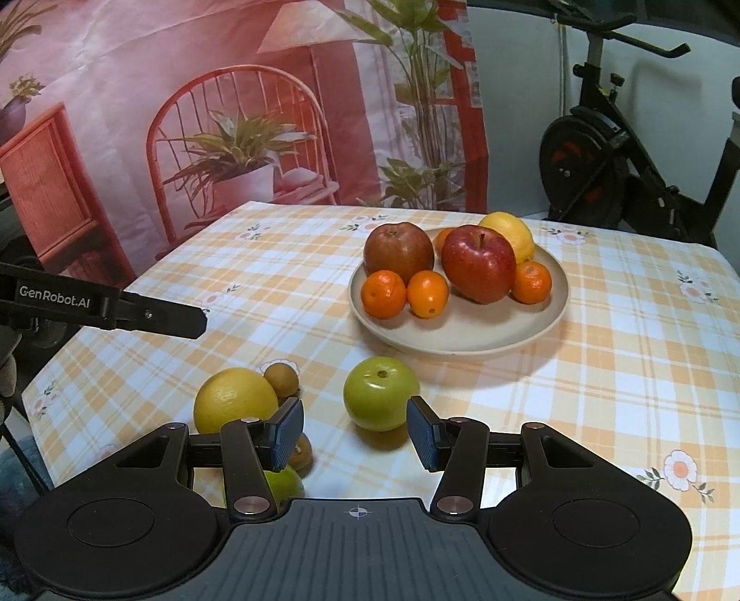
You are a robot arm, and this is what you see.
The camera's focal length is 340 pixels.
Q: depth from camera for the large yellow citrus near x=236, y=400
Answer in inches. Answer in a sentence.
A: The z-distance from the camera to the large yellow citrus near x=236, y=400 is 7.8 in.
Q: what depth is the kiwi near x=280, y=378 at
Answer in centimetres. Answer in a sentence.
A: Looking through the camera, the kiwi near x=280, y=378 is about 24.1 cm away.
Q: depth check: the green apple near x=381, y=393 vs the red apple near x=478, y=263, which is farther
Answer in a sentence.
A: Of the green apple near x=381, y=393 and the red apple near x=478, y=263, the camera is farther from the red apple.
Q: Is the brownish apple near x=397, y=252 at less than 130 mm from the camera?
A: Nope.
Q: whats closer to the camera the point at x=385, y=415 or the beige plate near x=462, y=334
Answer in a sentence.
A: Between the point at x=385, y=415 and the beige plate near x=462, y=334, the one that comes first in depth is the point at x=385, y=415.
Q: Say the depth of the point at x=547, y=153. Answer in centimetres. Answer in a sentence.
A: In camera coordinates, the point at x=547, y=153 has a depth of 113.0 cm.
